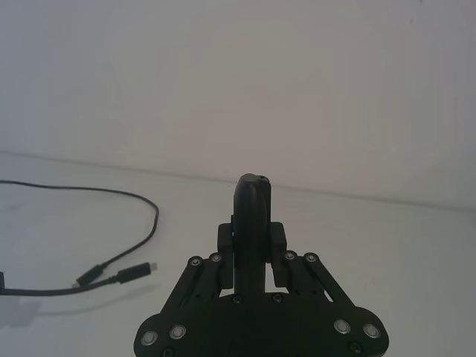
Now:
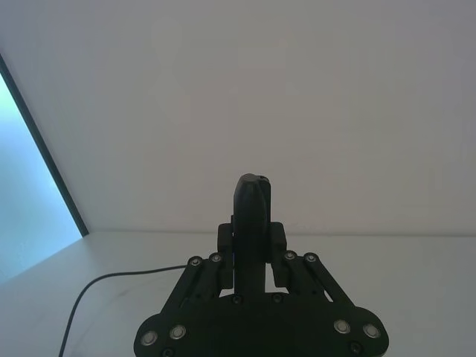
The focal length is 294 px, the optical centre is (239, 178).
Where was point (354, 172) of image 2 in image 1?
[255, 133]
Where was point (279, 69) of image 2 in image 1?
[214, 27]
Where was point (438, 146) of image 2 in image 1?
[317, 125]
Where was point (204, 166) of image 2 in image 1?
[123, 99]
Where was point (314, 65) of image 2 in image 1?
[244, 34]
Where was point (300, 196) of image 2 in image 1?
[208, 145]
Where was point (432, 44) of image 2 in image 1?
[330, 48]
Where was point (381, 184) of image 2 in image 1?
[273, 146]
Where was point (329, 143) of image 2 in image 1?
[241, 104]
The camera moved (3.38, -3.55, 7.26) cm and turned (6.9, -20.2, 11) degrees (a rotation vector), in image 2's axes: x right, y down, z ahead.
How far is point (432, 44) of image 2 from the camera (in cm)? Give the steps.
In image 1: (330, 48)
Lens distortion: small
Corrected for the turn = (330, 48) rotated by (-6.9, 20.2, -11) degrees = (425, 43)
Parallax in x = 425 - 432 = -7 px, too small to triangulate
Depth by eye ≈ 34.5 cm
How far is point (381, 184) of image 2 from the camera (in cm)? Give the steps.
In image 1: (273, 146)
Lens distortion: small
Corrected for the turn = (273, 146) rotated by (-6.9, 20.2, -11) degrees = (382, 163)
Parallax in y = 163 - 184 = -21 px
Pixels from centre = 163 - 178 = -15 px
Depth = (focal length × move down - pixels from centre × move ahead) / parallax = (294 × (-3.55) - (-15) × 7.26) / (-21) = (-1043.7 - (-108.9)) / (-21) = -934.8 / (-21) = 44.5 cm
